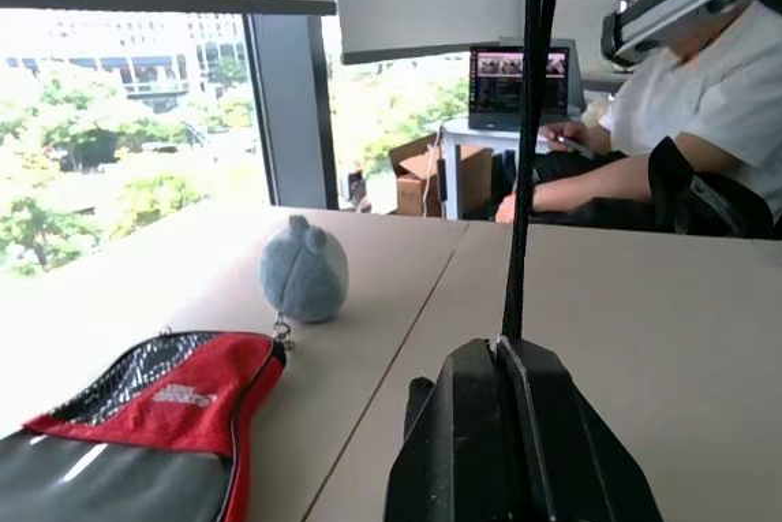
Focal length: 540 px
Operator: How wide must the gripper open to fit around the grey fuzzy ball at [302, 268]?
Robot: 0.069 meters.
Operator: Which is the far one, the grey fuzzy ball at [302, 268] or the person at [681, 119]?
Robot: The person.
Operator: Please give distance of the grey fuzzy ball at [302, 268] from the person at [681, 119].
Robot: 0.756 meters.
